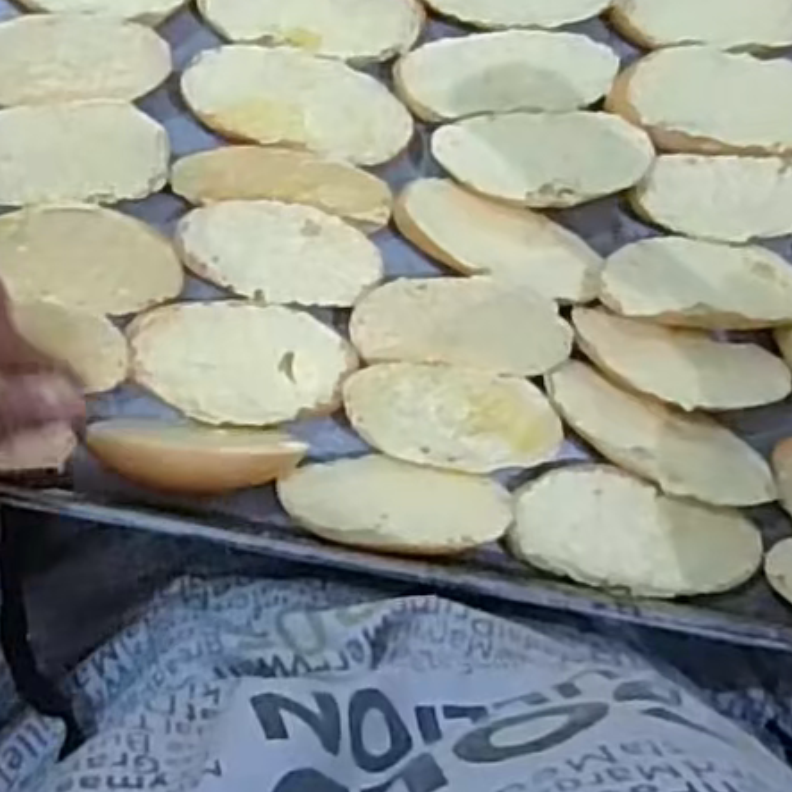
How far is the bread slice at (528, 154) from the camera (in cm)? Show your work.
Edges: (434, 161), (654, 157)
True span ≈ 9.0 cm
Span in pixels = √((654 − 434)² + (161 − 157)²) = 220 px
Focal length ≈ 1100 px
Distance from the camera = focal length × true span / span in pixels = 1100 × 9.0 / 220 = 45.0 cm
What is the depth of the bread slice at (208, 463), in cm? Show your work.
Edges: (83, 442), (298, 466)
True span ≈ 8.3 cm
Span in pixels = √((298 − 83)² + (466 − 442)²) = 216 px
Distance from the camera = focal length × true span / span in pixels = 1100 × 8.3 / 216 = 42.3 cm
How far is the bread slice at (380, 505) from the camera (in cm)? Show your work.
Edges: (276, 483), (506, 530)
True span ≈ 9.0 cm
Span in pixels = √((506 − 276)² + (530 − 483)²) = 235 px
Distance from the camera = focal length × true span / span in pixels = 1100 × 9.0 / 235 = 42.1 cm
